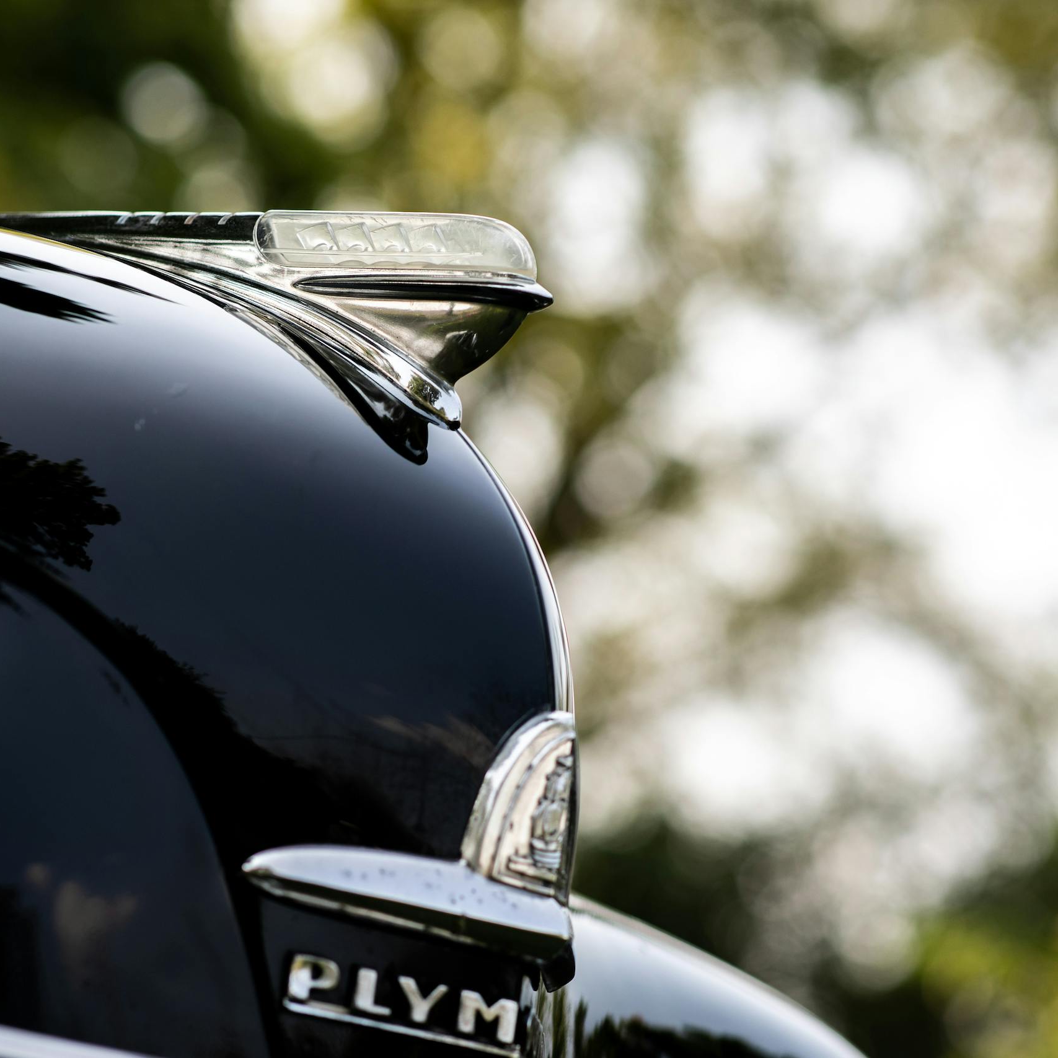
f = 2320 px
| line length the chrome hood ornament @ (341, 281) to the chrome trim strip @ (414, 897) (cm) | 46.0 |
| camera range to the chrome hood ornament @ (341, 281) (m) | 1.422 |
